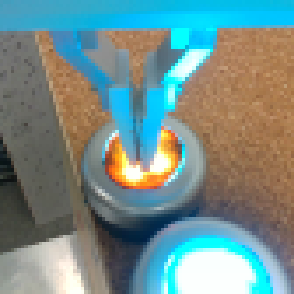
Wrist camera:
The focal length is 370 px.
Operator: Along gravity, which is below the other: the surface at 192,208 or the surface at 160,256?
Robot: The surface at 192,208
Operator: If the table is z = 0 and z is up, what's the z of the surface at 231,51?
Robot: 0.0 inches
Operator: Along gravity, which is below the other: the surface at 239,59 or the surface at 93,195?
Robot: The surface at 239,59
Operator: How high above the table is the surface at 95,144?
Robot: 1.5 inches
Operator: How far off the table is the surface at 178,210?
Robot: 1.1 inches
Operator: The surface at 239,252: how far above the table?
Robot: 1.7 inches
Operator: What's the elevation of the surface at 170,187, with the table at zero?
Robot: 1.5 inches
